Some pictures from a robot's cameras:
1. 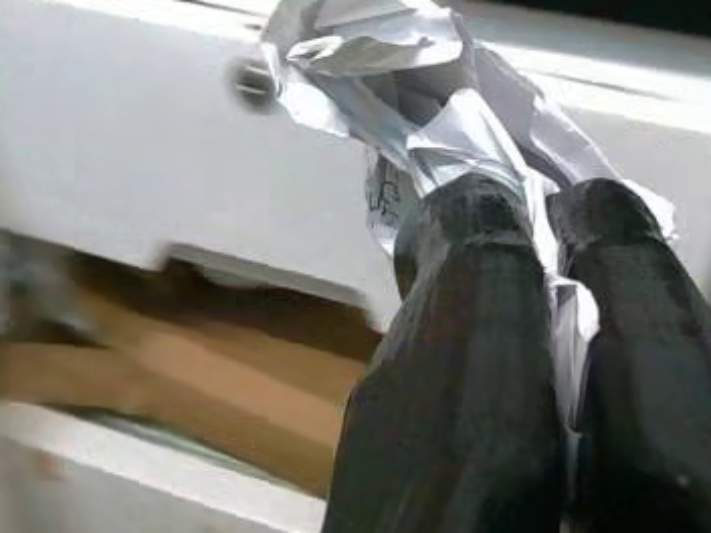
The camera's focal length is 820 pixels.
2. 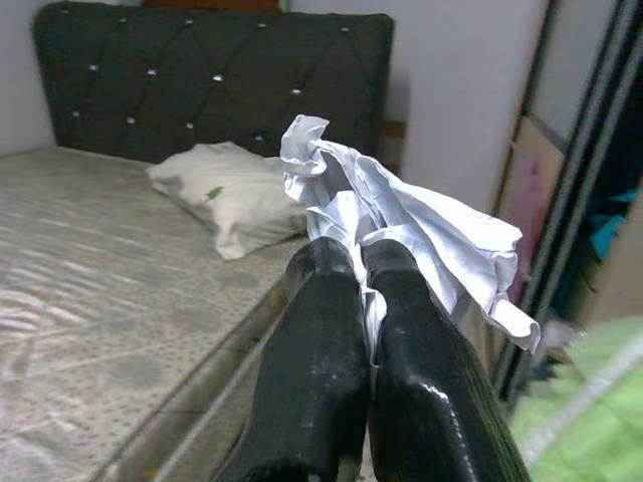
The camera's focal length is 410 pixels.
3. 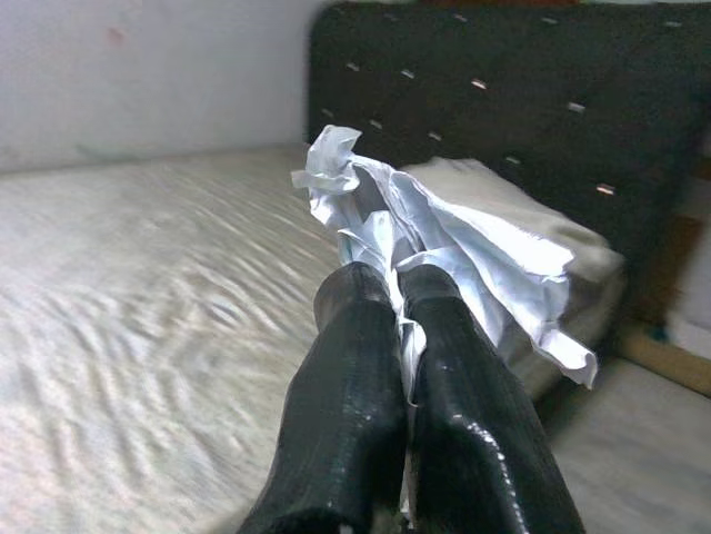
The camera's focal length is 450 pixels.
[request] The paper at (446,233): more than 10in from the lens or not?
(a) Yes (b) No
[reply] (b)
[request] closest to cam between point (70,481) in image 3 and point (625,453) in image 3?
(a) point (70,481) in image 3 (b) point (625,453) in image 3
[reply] (a)
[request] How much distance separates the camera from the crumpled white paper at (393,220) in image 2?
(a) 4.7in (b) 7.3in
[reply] (a)
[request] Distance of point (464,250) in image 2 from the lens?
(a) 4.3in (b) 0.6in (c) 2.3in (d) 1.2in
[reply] (a)
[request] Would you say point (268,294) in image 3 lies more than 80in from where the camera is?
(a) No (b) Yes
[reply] (a)
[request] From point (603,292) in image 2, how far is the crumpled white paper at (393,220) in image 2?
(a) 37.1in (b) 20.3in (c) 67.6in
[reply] (a)
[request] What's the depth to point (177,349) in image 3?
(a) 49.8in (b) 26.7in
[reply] (b)
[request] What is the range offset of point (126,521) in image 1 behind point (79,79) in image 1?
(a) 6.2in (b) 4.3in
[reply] (a)
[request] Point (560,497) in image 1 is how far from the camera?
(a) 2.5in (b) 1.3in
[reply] (a)
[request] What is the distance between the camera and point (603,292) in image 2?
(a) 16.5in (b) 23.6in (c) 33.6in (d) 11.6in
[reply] (c)
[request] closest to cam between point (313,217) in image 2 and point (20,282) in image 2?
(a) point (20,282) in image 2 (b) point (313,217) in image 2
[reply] (b)
